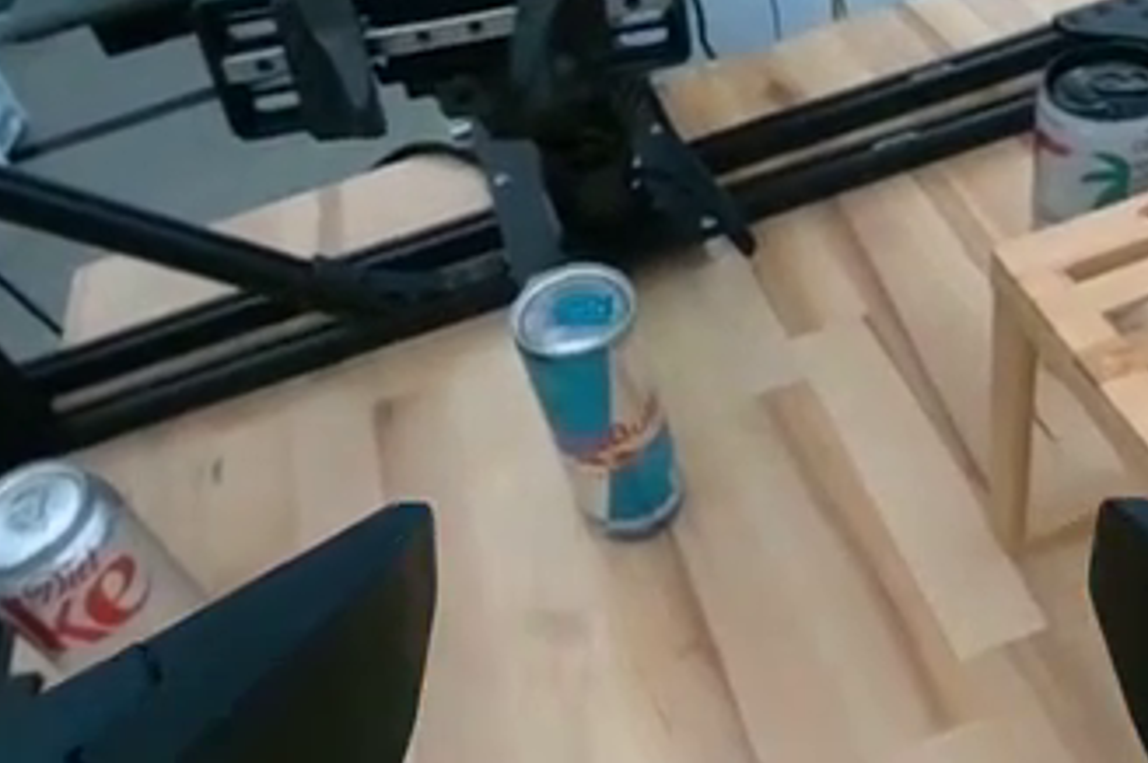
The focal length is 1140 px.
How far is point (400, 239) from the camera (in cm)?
71.1
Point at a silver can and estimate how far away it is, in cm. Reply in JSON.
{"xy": [75, 572], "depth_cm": 45.4}
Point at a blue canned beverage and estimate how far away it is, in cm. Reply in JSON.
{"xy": [575, 309], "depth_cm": 46.6}
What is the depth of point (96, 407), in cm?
66.4
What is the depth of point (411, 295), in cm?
66.1
